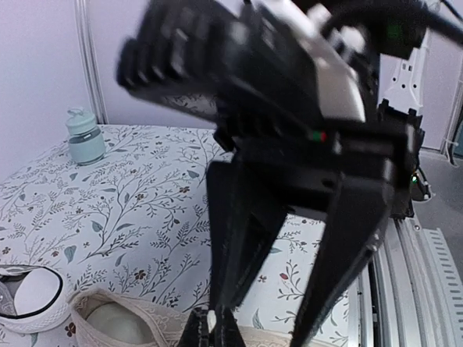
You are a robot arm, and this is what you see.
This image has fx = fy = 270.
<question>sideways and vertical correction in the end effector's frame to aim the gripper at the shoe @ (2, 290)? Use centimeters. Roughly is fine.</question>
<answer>22 centimeters left, 10 centimeters down.</answer>
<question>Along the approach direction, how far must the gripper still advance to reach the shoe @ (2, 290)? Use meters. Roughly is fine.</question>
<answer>0.08 meters.</answer>
